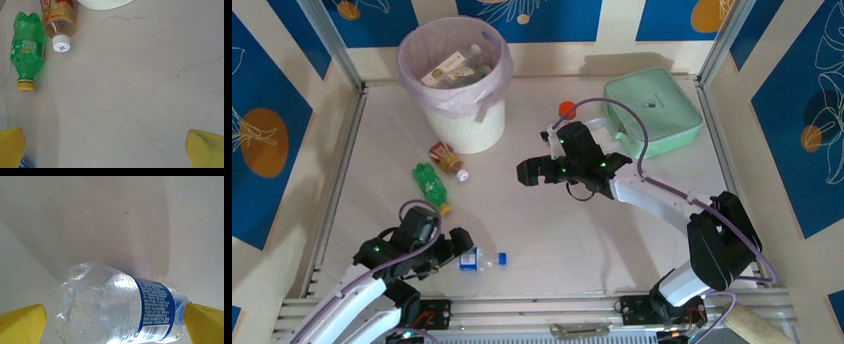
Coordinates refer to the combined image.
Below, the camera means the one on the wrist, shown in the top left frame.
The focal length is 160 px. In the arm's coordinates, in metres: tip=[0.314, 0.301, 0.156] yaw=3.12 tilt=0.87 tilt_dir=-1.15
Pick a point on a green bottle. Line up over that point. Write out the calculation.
Green bottle: at (28, 51)
Going straight down, the gripper lands at: (153, 132)
Error right in the image ≈ -0.209 m
Error up in the image ≈ 0.143 m
Image right, in the arm's axes = (cos(yaw), sin(yaw)) = (cos(3.12), sin(3.12)) = (-1.000, 0.022)
Image up, in the arm's axes = (-sin(yaw), cos(yaw)) = (-0.022, -1.000)
Move = error right · image right + error up · image up = -0.209 · (-1.000, 0.022) + 0.143 · (-0.022, -1.000) = (0.206, -0.148) m
New position = tip + move = (0.314, 0.301) + (0.206, -0.148) = (0.520, 0.153) m
Distance to move = √(0.206² + (-0.148)²) = 0.254 m
Lined up before the move (within 0.02 m)? 0.254 ≥ 0.02, so no
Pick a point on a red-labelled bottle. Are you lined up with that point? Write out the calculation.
Red-labelled bottle: at (58, 12)
Going straight down, the gripper lands at: (153, 132)
Error right in the image ≈ -0.136 m
Error up in the image ≈ 0.200 m
Image right, in the arm's axes = (cos(yaw), sin(yaw)) = (cos(3.12), sin(3.12)) = (-1.000, 0.022)
Image up, in the arm's axes = (-sin(yaw), cos(yaw)) = (-0.022, -1.000)
Move = error right · image right + error up · image up = -0.136 · (-1.000, 0.022) + 0.200 · (-0.022, -1.000) = (0.132, -0.203) m
New position = tip + move = (0.314, 0.301) + (0.132, -0.203) = (0.446, 0.098) m
Distance to move = √(0.132² + (-0.203)²) = 0.242 m
Lined up (within 0.02 m)? 0.242 ≥ 0.02, so no
